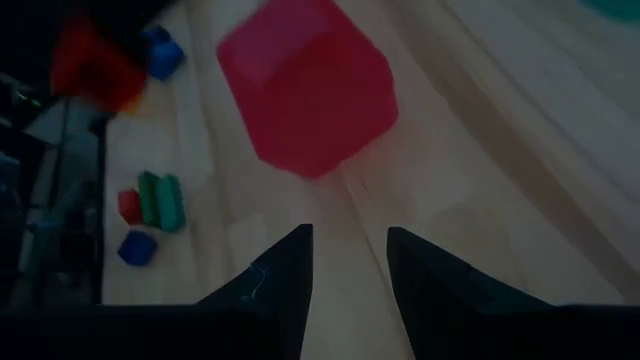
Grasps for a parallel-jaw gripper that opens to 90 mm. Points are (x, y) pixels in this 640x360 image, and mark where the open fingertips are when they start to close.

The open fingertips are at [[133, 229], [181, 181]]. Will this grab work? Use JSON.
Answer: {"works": true}

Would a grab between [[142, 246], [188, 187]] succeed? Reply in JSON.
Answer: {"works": false, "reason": "blocked"}

